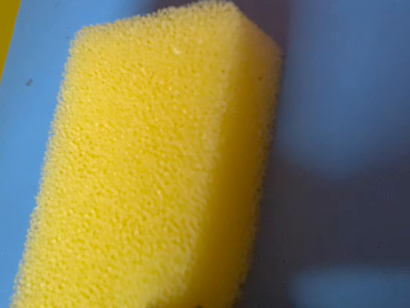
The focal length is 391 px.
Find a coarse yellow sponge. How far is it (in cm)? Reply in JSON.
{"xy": [145, 165], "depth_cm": 10.1}
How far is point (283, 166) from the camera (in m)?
0.106
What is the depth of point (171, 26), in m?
0.108
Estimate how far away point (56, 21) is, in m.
0.203
